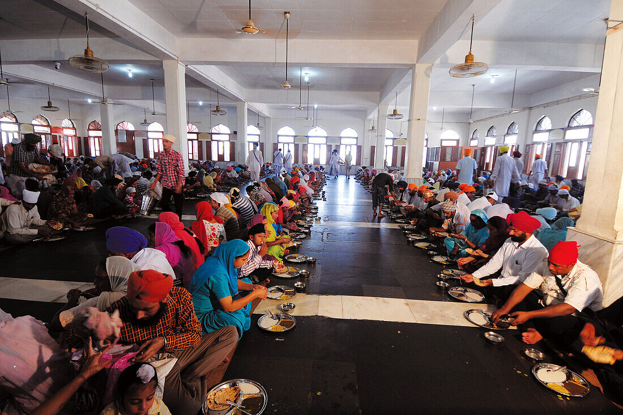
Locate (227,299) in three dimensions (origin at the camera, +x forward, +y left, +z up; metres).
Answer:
(2.03, 0.55, -0.60)

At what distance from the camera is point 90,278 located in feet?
11.1

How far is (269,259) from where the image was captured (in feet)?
11.8

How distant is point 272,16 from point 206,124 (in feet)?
53.0

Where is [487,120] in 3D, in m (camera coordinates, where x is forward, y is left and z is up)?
(16.80, -9.50, 4.67)

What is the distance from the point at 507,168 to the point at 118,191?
30.0 ft

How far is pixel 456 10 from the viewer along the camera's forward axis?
15.3 ft

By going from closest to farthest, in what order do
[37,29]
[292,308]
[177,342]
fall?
[177,342], [292,308], [37,29]

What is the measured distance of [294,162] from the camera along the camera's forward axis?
2078cm

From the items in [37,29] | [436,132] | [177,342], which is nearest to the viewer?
[177,342]

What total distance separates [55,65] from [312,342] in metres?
9.94

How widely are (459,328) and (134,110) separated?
74.3 ft

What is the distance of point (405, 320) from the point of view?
8.76 ft

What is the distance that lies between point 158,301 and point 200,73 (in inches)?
332

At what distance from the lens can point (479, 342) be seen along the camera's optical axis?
2389mm

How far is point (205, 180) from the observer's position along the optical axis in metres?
10.1

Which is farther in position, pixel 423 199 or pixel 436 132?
pixel 436 132

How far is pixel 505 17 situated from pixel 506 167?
364 centimetres

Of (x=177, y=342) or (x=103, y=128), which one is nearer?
(x=177, y=342)

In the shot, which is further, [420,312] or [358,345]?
[420,312]

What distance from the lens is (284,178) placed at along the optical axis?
845 centimetres

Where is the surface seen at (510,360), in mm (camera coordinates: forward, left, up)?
(2186, -1395, -1072)

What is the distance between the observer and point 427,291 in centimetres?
324
